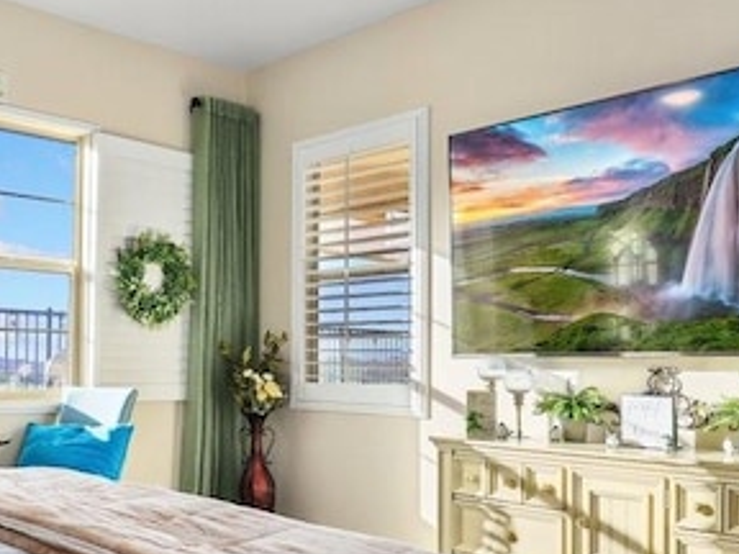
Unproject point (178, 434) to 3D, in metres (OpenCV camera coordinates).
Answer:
(-1.12, 0.92, 4.76)

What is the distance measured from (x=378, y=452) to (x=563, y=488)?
1.38 metres

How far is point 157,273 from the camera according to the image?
4.73 meters

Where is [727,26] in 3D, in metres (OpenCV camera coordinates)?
(1.36, -0.95, 3.66)

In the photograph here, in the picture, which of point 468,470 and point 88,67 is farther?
point 88,67

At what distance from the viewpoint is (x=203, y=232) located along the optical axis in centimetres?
496

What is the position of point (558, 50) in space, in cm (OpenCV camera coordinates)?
(82, -100, 412)

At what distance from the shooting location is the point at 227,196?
16.7 feet

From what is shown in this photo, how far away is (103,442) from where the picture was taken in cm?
387

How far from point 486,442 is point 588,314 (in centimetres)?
71

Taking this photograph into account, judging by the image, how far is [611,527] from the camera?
3.21 m

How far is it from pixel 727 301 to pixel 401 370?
5.37ft

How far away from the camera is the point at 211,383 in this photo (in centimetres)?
484

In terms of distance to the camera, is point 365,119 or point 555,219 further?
point 365,119

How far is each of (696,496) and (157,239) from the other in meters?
3.05

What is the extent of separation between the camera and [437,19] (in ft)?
15.0

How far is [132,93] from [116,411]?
74.0 inches

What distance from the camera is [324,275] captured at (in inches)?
194

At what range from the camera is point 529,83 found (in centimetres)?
419

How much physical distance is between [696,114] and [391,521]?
2369mm

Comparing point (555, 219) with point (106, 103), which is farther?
point (106, 103)
